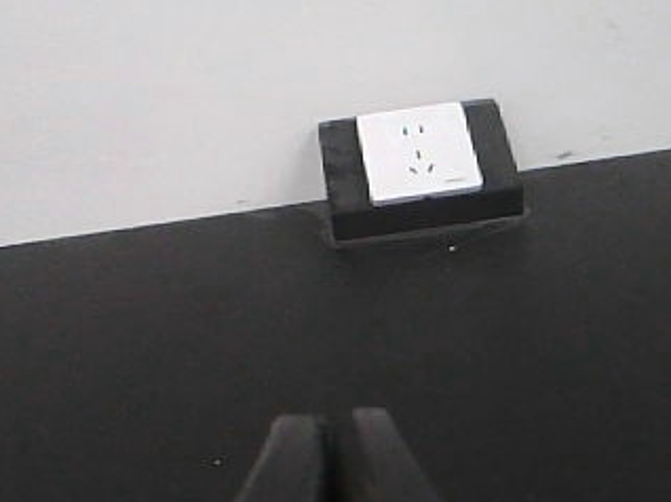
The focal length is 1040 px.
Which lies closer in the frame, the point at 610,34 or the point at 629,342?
the point at 629,342

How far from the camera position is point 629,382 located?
0.560 meters

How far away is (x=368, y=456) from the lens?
0.104m

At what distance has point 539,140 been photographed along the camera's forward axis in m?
0.849

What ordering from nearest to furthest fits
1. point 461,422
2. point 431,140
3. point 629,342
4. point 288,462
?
point 288,462 < point 461,422 < point 629,342 < point 431,140

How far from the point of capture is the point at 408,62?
812 millimetres

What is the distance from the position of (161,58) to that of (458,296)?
30.3 centimetres

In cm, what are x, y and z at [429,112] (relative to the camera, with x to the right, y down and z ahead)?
(7.3, -10.8, 80.7)

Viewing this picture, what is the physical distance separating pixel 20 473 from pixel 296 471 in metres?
0.493

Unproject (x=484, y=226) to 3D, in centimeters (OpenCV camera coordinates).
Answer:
(10.9, -1.8, 76.3)

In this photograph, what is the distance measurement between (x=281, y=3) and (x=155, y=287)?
0.774ft

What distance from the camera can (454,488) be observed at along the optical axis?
1.643 ft

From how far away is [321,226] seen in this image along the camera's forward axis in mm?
800

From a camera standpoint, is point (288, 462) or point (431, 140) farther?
point (431, 140)

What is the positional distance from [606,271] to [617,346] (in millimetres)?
94

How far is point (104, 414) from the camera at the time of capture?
59.6 centimetres

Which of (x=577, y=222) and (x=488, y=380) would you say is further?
(x=577, y=222)

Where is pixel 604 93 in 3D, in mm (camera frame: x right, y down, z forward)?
(216, -126, 835)

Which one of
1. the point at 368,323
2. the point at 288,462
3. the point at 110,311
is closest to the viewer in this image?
the point at 288,462

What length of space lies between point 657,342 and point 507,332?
0.086 meters

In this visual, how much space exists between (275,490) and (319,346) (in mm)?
540

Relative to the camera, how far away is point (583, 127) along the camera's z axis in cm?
84.7

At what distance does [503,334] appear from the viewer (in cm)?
62.4
